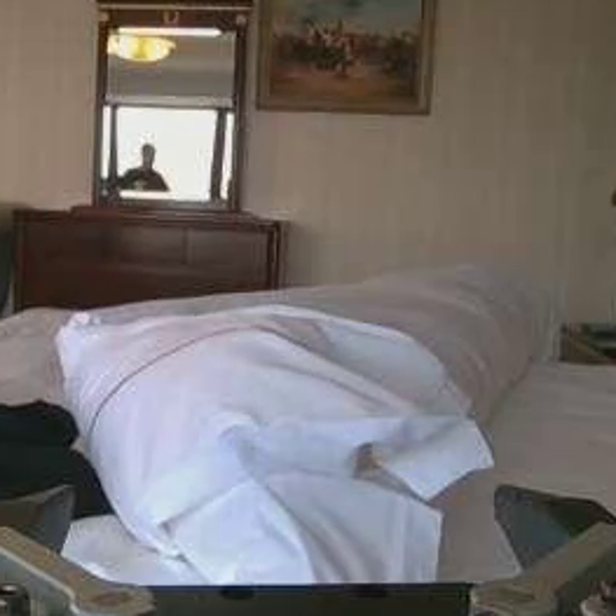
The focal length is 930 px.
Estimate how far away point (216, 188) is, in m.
4.294
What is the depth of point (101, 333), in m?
1.113
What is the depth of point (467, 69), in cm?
413.6
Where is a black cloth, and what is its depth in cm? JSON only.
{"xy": [5, 450], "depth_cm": 97.1}
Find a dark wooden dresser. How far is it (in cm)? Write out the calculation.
Pixel: (87, 256)
Endpoints: (15, 258), (279, 258)
Span in pixels = 279 - 15 = 264 px
Actual span ≈ 113.6 cm
Depth = focal length × actual span / span in pixels = 930 × 113.6 / 264 = 400.2 cm
